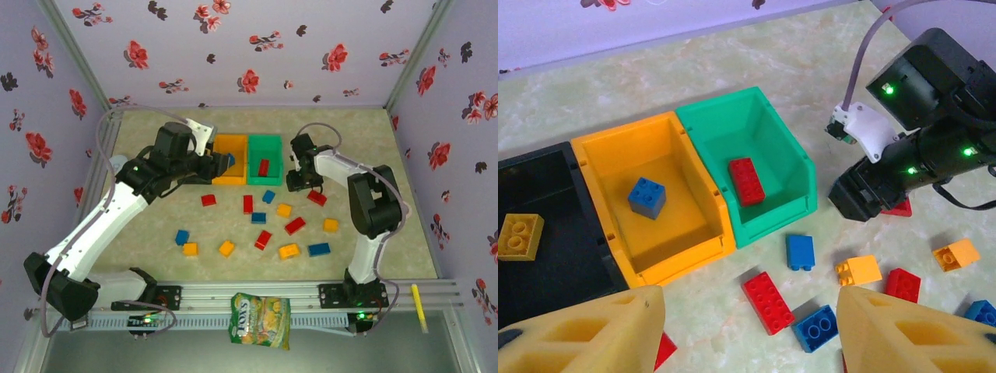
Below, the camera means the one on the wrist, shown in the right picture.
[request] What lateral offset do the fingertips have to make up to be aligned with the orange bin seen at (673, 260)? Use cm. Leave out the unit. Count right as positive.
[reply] -8.3
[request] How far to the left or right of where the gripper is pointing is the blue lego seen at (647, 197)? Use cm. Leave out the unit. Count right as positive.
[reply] -12.1
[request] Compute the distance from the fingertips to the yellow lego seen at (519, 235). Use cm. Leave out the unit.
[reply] 34.2
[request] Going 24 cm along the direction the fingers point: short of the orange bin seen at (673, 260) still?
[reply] no
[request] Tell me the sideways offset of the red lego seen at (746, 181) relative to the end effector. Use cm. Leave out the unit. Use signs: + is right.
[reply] -0.8
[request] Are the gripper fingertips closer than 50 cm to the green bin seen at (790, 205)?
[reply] yes
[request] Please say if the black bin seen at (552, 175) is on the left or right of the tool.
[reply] left
